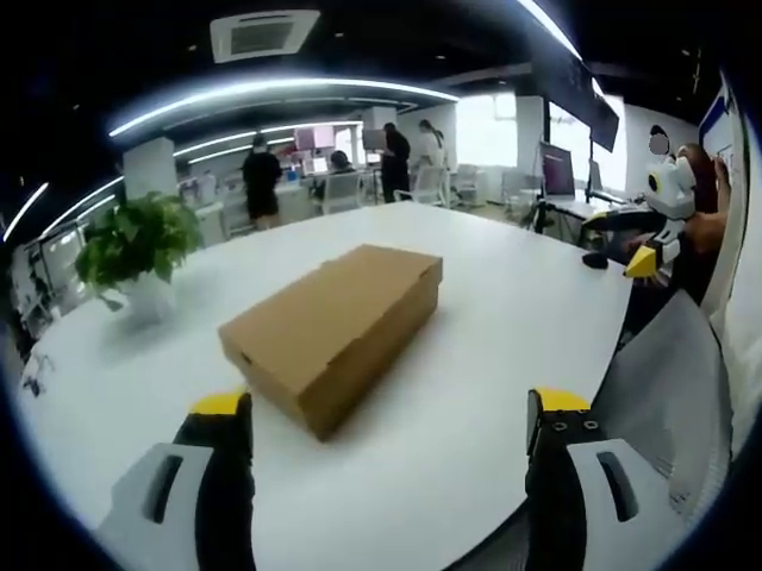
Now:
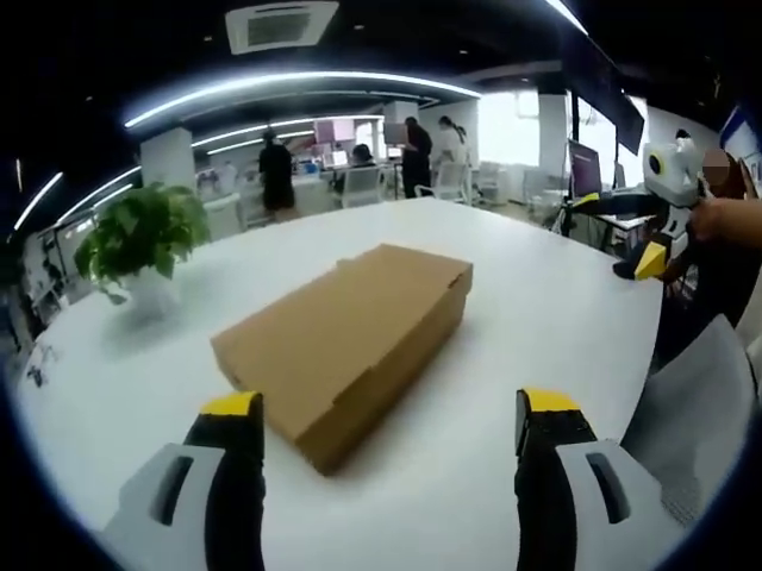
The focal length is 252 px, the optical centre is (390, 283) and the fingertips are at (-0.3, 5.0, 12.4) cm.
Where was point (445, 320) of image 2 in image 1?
[420, 305]
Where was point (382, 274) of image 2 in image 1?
[364, 270]
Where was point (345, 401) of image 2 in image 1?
[340, 363]
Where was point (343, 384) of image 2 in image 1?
[337, 350]
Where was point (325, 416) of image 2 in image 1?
[323, 375]
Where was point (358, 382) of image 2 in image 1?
[349, 349]
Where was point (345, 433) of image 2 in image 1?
[339, 397]
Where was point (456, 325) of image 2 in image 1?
[431, 311]
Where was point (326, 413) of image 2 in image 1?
[324, 372]
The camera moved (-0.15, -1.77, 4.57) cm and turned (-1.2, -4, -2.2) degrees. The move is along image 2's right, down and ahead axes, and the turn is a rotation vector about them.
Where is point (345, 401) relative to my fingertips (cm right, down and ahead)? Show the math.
In image 1: (340, 363)
Lens distortion: too large to triangulate
Estimated depth ~ 16.6 cm
Right of the camera ~ -3.2 cm
Down from the camera ~ 8.5 cm
Offset = (right, down, depth) - fingertips = (-3.2, 8.5, 16.6) - (-0.3, 5.0, 12.4) = (-2.9, 3.5, 4.2) cm
Would closing now pinch that exact spot? no
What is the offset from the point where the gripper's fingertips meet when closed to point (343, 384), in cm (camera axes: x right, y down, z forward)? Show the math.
In image 1: (337, 350)
Lens distortion: too large to triangulate
Estimated depth ~ 16.8 cm
Right of the camera ~ -3.4 cm
Down from the camera ~ 7.3 cm
Offset = (right, down, depth) - fingertips = (-3.4, 7.3, 16.8) - (-0.3, 5.0, 12.4) = (-3.1, 2.3, 4.4) cm
Would closing now pinch that exact spot? no
